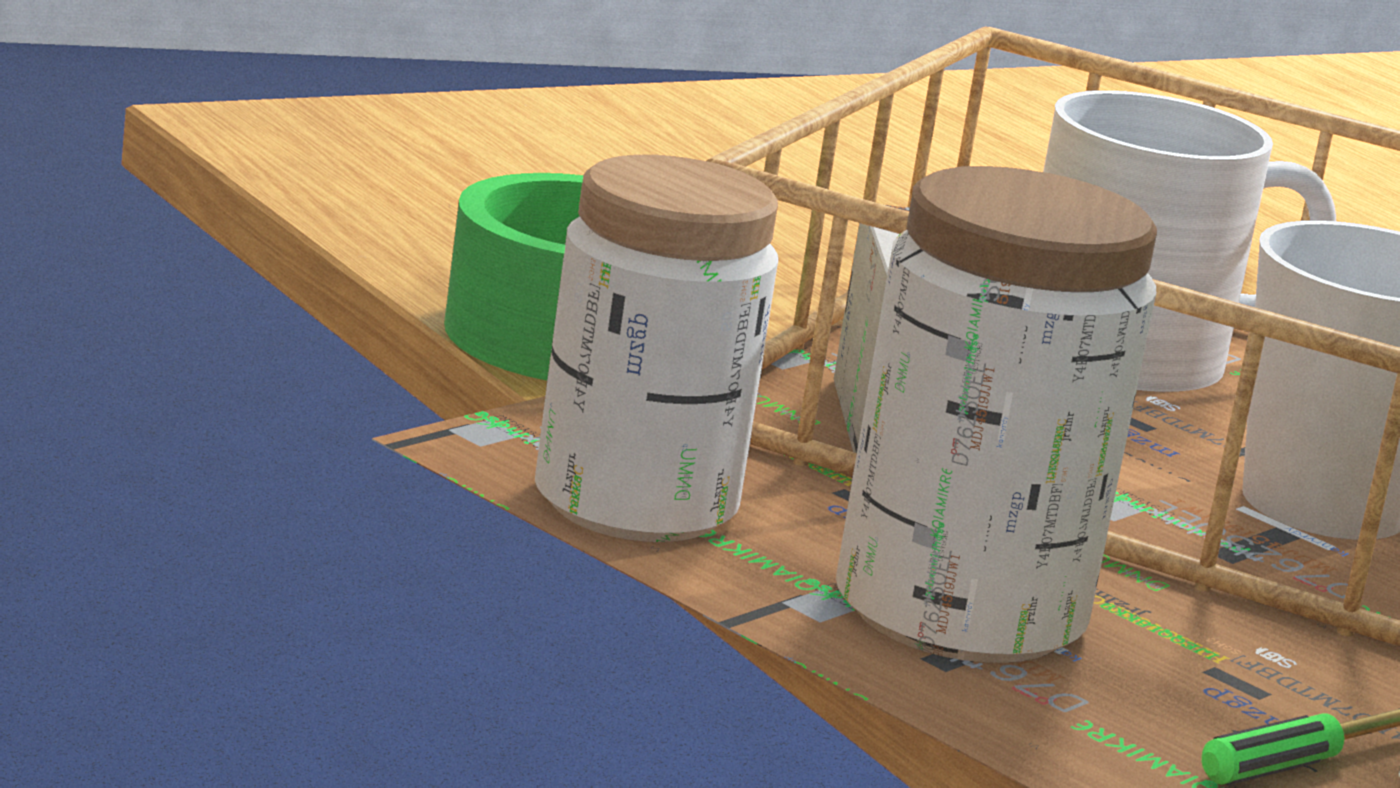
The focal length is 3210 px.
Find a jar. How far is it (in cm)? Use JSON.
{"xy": [657, 347], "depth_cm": 98.7}
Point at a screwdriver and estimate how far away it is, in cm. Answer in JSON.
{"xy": [1285, 745], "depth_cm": 92.0}
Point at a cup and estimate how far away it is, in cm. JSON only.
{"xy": [1320, 394], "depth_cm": 108.1}
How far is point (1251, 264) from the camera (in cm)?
138.3
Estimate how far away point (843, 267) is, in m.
1.302
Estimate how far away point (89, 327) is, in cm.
350.8
